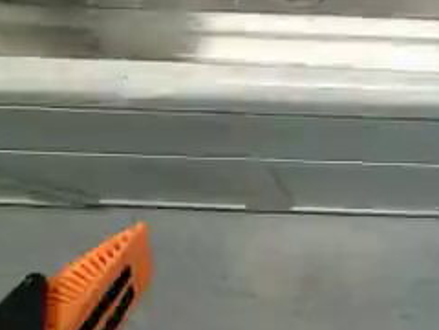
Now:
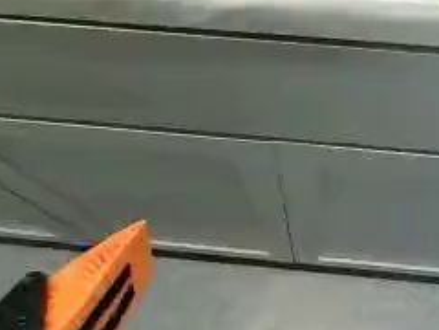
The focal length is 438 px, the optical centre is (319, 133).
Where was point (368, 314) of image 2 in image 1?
[340, 247]
